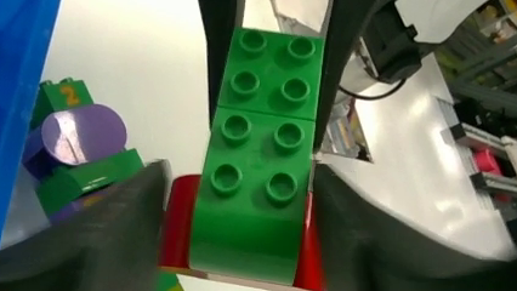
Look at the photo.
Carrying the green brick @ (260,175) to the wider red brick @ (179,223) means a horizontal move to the left in the frame.
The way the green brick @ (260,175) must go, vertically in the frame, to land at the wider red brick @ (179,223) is down.
